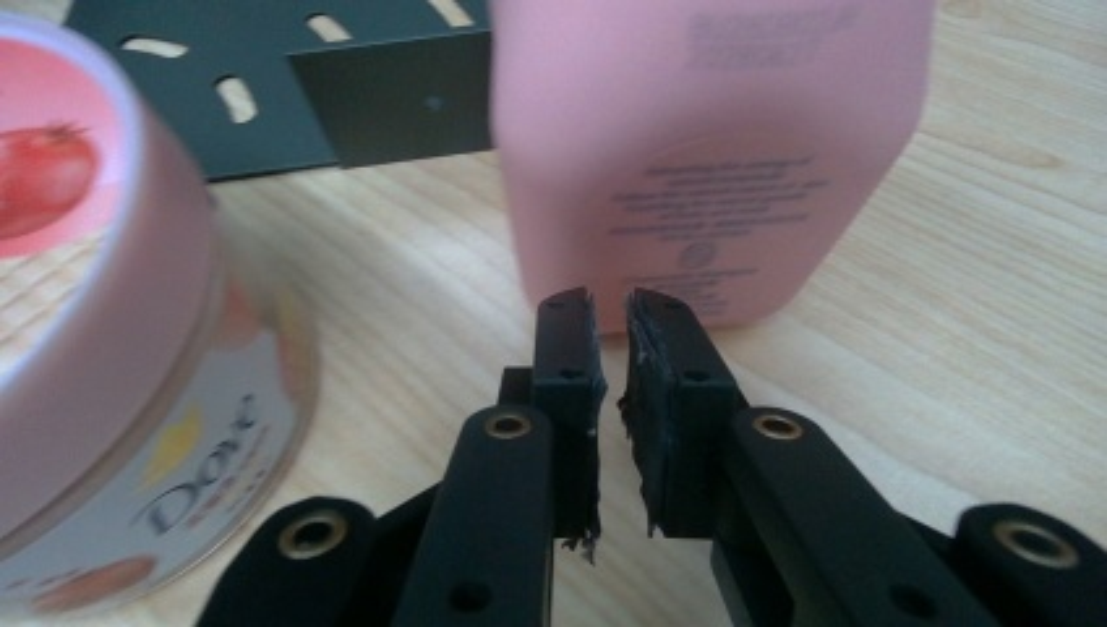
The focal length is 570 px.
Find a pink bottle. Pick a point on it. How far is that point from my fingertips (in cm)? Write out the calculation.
Where the fingertips would meet: pixel (596, 356), depth ≈ 11.2 cm
Pink bottle: pixel (706, 121), depth ≈ 7.8 cm
Forward = object depth - fingertip depth = 7.8 - 11.2 = -3.4 cm
Right of the fingertips ≈ 1.2 cm
Down from the fingertips ≈ -3.5 cm
Total distance = √(forward² + right² + down²) = √((-3.4)² + 1.2² + (-3.5)²) = 5.0 cm
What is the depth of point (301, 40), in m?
0.197
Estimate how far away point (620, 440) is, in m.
0.126
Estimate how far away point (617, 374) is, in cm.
12.8
